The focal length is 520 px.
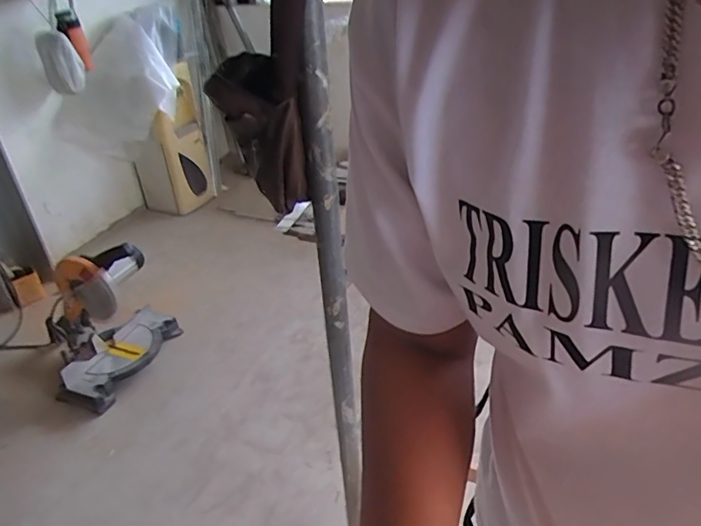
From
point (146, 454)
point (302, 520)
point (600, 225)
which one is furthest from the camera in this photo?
point (146, 454)

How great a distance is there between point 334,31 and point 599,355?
632mm

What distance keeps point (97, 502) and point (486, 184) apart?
1.628 metres

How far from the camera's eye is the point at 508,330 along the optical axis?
0.877 feet

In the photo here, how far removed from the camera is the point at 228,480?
4.932 ft

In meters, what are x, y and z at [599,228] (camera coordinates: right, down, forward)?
(0.101, -0.014, 0.210)

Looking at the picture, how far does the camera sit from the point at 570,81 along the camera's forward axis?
0.202 meters

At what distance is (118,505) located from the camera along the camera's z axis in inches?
57.31

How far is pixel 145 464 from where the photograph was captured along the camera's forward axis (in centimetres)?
156.2

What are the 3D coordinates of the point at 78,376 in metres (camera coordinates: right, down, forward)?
(-0.942, 0.393, 1.790)

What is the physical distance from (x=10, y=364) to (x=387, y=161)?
2209 mm

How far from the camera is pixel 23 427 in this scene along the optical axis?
1.752m

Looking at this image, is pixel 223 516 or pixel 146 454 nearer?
pixel 223 516

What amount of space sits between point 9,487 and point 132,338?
62.2cm

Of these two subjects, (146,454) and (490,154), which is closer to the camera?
(490,154)

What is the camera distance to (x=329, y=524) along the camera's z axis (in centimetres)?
138.9

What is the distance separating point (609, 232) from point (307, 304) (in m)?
2.089

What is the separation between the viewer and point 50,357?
6.544ft

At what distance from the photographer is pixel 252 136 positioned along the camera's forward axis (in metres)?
0.705

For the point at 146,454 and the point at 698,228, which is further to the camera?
the point at 146,454

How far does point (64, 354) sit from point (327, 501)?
3.741 ft

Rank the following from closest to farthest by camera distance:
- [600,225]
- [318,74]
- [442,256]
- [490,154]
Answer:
[600,225], [490,154], [442,256], [318,74]

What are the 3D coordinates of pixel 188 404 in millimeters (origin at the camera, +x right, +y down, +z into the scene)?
(-548, 480, 1748)
